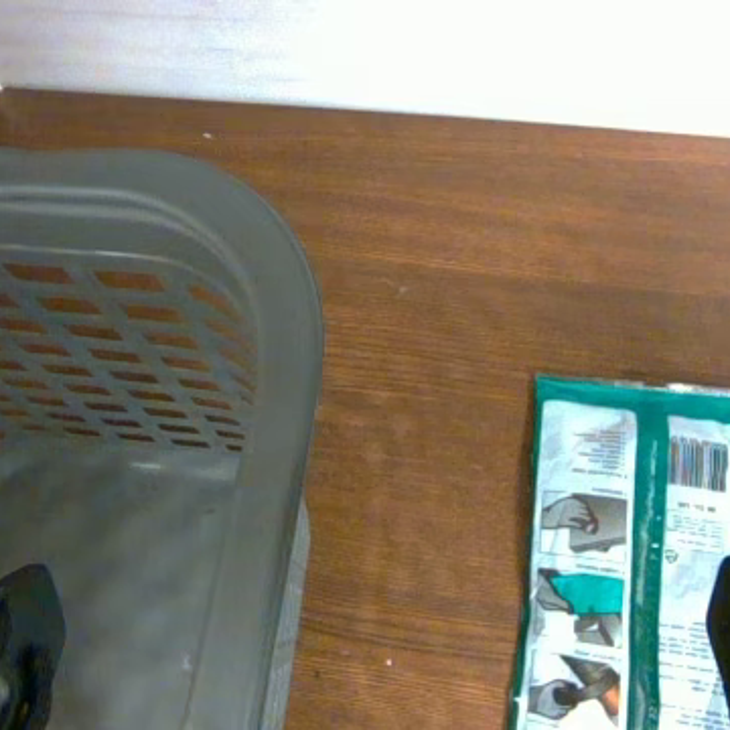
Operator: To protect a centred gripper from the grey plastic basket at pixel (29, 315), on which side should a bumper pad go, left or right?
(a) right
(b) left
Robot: (b) left
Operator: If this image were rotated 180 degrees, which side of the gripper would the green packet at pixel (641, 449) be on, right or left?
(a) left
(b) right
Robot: (a) left
